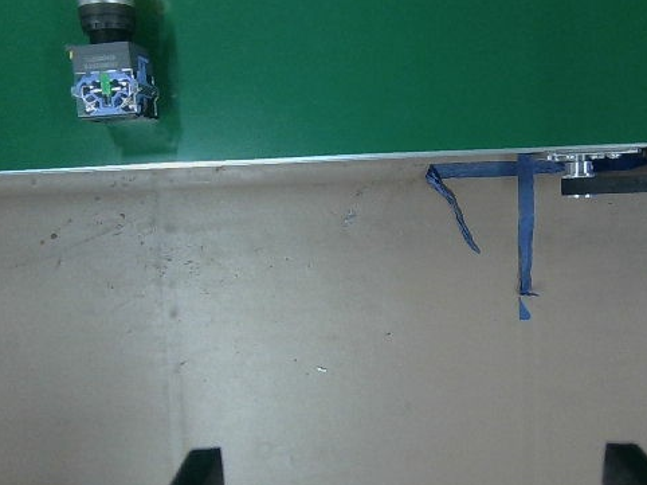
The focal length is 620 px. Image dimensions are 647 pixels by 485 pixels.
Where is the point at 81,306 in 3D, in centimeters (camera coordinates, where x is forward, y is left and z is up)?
(46.0, 17.3, -4.6)

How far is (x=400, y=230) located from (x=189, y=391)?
0.190 m

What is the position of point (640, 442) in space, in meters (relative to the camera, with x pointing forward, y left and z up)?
(0.411, -0.215, -0.136)

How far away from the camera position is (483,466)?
42.8cm

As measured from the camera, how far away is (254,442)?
1.479 ft

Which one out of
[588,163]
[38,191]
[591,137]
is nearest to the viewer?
[591,137]

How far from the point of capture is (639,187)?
0.341 metres

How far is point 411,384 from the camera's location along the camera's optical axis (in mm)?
430

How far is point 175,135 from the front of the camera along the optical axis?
0.360 metres

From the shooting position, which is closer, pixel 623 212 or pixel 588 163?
pixel 588 163

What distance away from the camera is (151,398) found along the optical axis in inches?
18.07

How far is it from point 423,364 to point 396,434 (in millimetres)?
53

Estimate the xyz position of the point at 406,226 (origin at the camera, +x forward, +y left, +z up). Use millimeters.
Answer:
(420, -56, 11)

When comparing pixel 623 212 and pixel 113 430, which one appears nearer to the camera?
pixel 623 212

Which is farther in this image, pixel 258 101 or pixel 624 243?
pixel 624 243

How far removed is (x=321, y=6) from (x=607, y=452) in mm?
280

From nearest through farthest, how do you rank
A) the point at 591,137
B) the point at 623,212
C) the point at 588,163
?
the point at 591,137 → the point at 588,163 → the point at 623,212

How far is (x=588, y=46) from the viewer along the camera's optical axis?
12.78 inches

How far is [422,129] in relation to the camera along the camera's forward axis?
34.0cm

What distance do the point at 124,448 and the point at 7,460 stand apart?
0.092 metres

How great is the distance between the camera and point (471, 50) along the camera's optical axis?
0.334 meters

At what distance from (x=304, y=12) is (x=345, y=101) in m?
0.054

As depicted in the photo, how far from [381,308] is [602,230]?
15.5 centimetres
